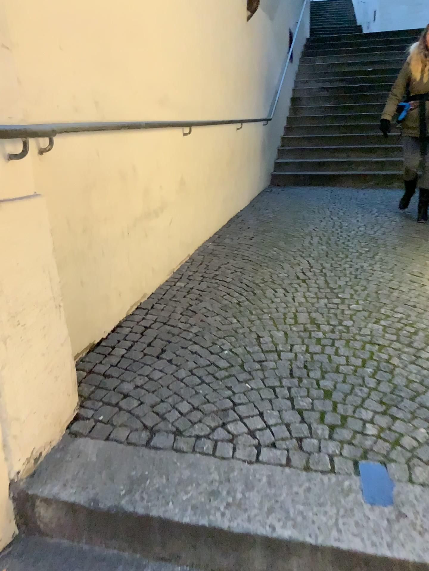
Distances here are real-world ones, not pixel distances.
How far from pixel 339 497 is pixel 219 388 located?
0.61 metres

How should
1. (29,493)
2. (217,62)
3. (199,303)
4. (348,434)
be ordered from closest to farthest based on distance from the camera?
1. (29,493)
2. (348,434)
3. (199,303)
4. (217,62)

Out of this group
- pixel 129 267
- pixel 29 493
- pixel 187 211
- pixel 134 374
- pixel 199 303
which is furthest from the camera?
pixel 187 211

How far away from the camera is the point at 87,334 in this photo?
6.32 ft

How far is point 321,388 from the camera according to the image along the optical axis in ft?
5.54

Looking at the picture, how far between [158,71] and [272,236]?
163cm

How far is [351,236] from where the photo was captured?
3.75 meters

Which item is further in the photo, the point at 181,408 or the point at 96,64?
the point at 96,64

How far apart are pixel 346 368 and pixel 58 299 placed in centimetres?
109

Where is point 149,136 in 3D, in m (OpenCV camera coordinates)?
(-0.33, -0.75, 2.49)

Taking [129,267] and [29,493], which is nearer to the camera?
[29,493]

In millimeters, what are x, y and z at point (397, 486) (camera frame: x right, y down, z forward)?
(476, 537, 1233)

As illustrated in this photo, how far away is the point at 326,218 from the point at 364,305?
2097 millimetres

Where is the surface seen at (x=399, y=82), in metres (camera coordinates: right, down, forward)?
(1.62, -1.71, 4.14)

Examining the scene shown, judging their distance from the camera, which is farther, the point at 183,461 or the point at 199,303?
the point at 199,303

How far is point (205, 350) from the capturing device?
1.97 metres

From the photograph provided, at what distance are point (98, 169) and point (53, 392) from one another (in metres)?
0.95

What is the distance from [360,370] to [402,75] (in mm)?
3327

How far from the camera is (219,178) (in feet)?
13.3

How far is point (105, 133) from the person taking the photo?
2037 mm

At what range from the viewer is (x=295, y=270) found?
2.97m

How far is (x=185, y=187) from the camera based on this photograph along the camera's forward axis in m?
3.14

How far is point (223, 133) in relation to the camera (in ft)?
13.7
